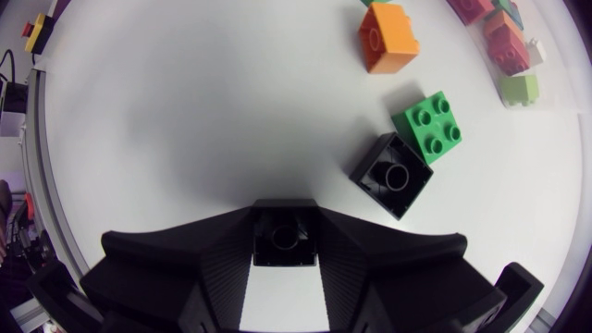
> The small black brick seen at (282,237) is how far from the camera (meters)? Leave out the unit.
0.094
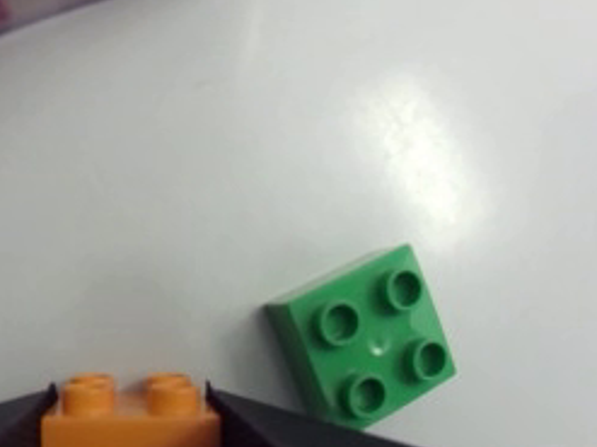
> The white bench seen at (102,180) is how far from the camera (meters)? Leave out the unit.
0.118
